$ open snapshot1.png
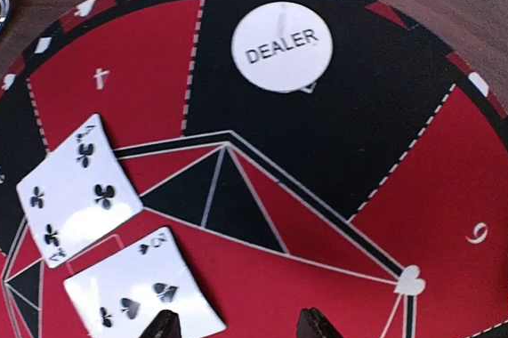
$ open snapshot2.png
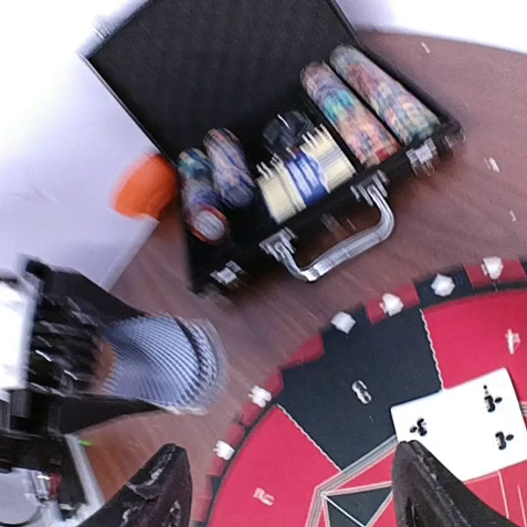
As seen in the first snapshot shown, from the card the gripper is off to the right.
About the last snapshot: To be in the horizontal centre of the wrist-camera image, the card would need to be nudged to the left.
